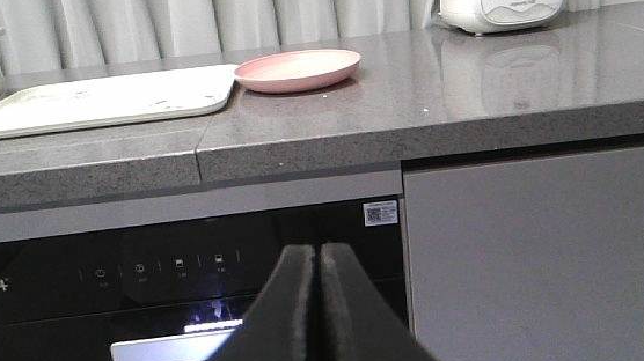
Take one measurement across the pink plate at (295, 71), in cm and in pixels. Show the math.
Actual size ≈ 18.8 cm
Edges: (235, 77), (358, 65)
Size in the image = sqrt((358 - 235)^2 + (77 - 65)^2) = 124 px
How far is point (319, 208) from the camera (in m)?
0.685
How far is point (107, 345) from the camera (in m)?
0.740
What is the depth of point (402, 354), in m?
0.078
